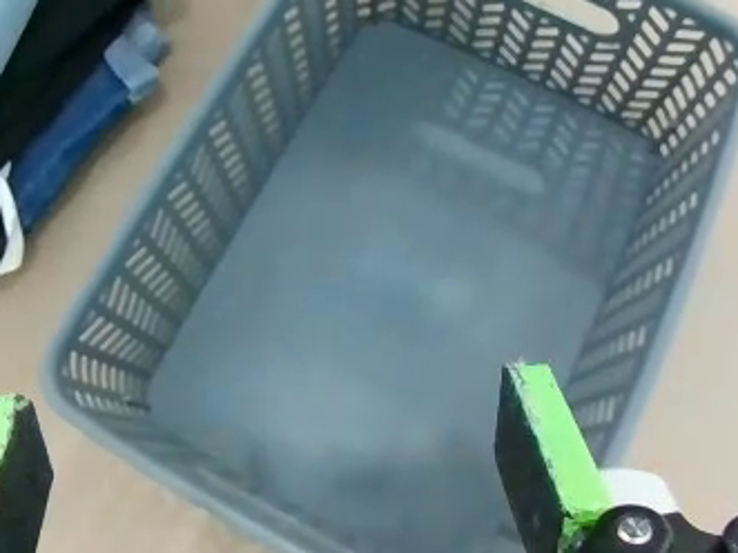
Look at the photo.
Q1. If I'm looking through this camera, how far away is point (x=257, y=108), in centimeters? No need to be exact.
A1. about 40 cm

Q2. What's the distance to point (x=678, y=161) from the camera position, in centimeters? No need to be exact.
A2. about 41 cm

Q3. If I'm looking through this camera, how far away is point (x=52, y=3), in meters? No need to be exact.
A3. about 0.41 m

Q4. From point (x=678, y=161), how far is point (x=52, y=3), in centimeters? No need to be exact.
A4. about 36 cm

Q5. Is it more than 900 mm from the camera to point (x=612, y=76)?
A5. no

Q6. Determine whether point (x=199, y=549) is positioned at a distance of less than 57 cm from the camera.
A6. yes

